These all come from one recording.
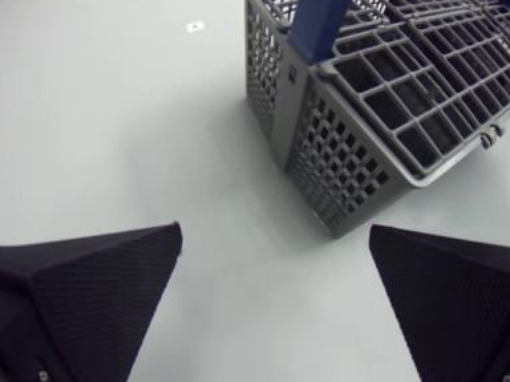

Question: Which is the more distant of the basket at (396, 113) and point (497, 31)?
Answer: point (497, 31)

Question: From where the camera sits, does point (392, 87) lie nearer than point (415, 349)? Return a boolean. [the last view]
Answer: false

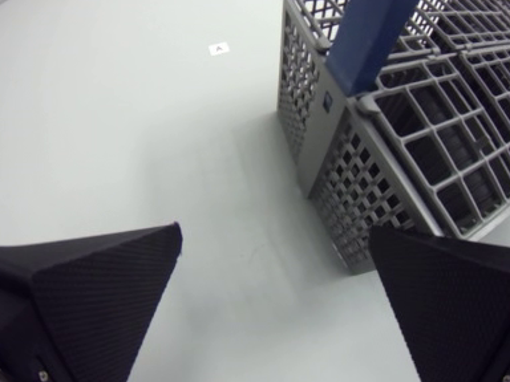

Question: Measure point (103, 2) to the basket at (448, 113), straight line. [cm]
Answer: Best guess: 41.0 cm.

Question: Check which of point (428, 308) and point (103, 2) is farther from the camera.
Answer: Point (103, 2) sits farther back.

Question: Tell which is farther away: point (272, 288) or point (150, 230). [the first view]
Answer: That's point (272, 288).

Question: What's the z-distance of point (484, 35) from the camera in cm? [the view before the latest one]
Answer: 13.5 cm or so.

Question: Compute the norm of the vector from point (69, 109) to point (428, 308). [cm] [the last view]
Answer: Roughly 30.3 cm in a straight line.

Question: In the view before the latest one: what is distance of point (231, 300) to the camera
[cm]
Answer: 19.4 cm, roughly.

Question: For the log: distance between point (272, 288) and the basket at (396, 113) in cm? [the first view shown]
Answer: They're about 14.0 cm apart.

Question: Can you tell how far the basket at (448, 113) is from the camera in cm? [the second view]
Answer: About 9.7 cm from the camera.

